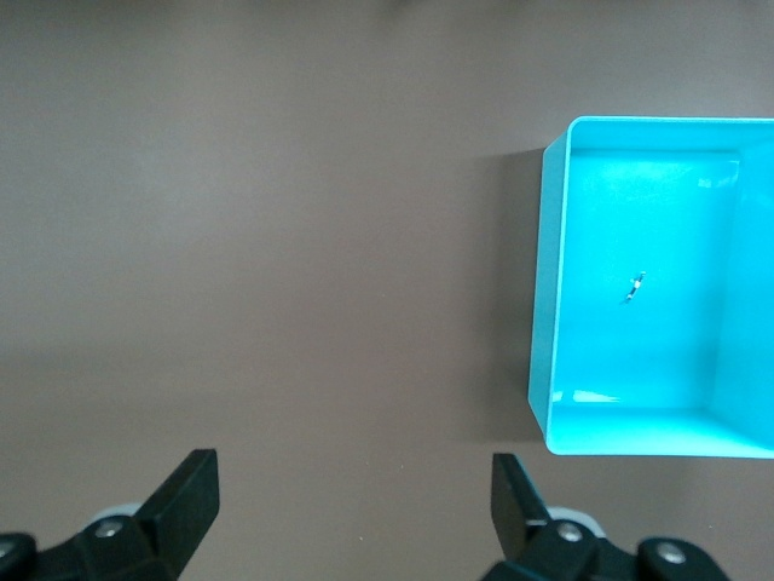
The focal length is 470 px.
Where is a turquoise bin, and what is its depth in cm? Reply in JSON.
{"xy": [651, 362], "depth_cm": 54.7}
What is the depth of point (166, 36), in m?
0.506
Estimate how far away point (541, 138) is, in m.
0.517
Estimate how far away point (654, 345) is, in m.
0.545
